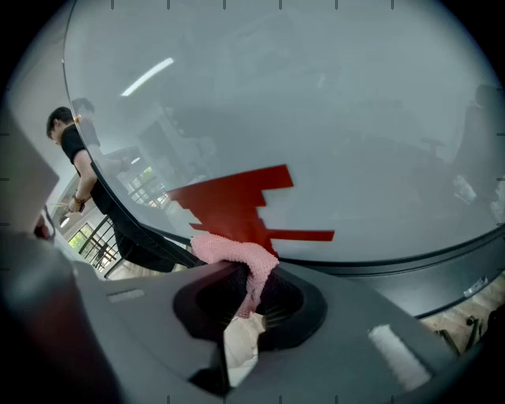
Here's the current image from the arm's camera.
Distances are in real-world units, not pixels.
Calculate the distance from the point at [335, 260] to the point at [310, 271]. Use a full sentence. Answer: Going straight from the point at [335, 260] to the point at [310, 271] covers 4.1 centimetres.
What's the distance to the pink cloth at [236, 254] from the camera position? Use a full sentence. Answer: Seen from the camera, the pink cloth at [236, 254] lies at a depth of 9.2 centimetres.
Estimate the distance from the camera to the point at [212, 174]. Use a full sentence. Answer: The point at [212, 174] is at a depth of 6.4 centimetres.
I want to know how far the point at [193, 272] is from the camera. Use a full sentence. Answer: By my estimate, the point at [193, 272] is 6.5 centimetres from the camera.
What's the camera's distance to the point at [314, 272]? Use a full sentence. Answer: The point at [314, 272] appears at a camera distance of 7.0 centimetres.
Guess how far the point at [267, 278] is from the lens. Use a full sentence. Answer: By my estimate, the point at [267, 278] is 8.4 centimetres from the camera.
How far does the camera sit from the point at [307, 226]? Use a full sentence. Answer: The distance from the camera to the point at [307, 226] is 6.4 centimetres.
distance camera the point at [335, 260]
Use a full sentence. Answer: The point at [335, 260] appears at a camera distance of 9.1 centimetres.
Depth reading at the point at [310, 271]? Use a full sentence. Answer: The depth at the point at [310, 271] is 7.2 centimetres.
